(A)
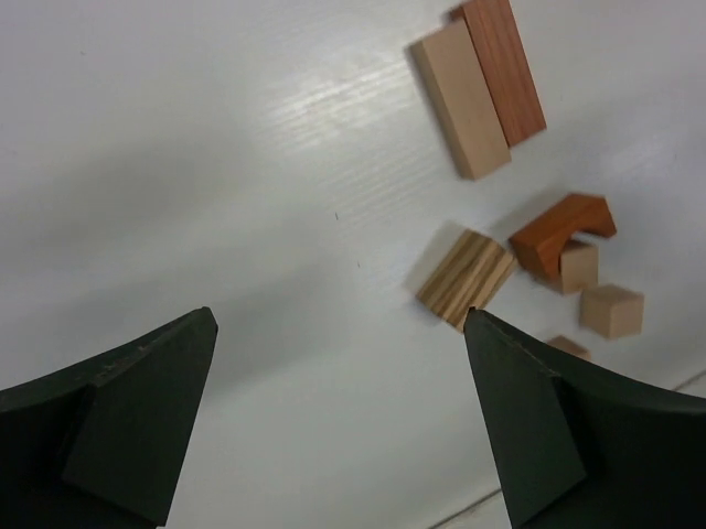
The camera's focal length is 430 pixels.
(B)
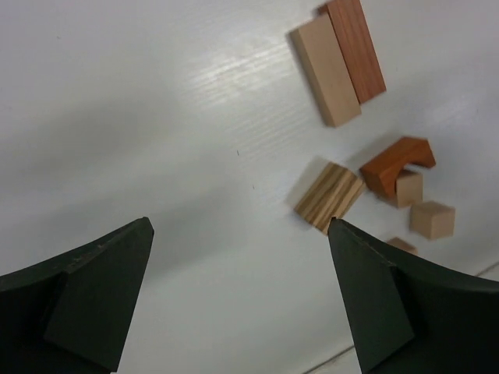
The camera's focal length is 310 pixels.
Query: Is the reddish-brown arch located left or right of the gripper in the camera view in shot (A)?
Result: Right.
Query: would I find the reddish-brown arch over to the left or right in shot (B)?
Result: Right.
